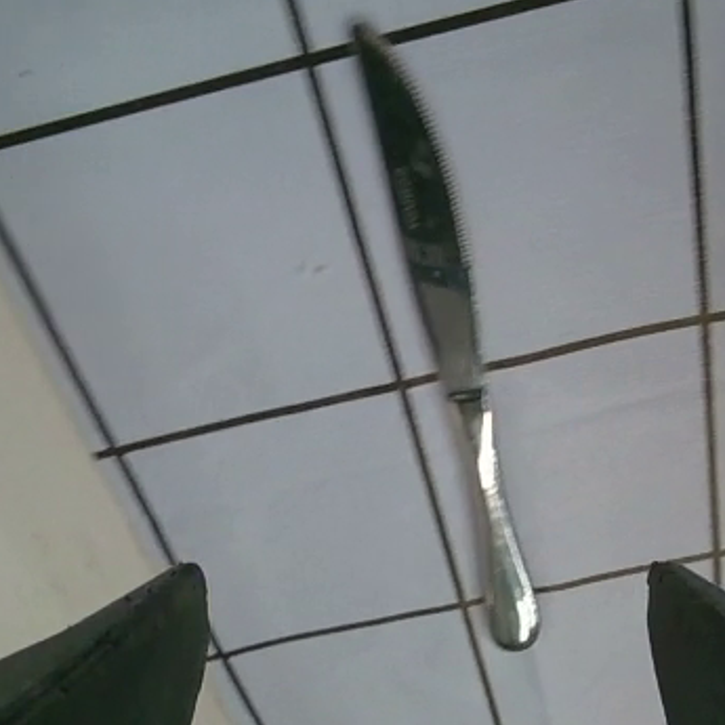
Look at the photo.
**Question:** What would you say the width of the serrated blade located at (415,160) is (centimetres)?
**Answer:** Probably around 1.5 cm.

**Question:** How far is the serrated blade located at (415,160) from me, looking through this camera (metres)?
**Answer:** Looks like 0.192 m.

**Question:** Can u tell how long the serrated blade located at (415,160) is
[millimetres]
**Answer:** Estimated 90 mm.

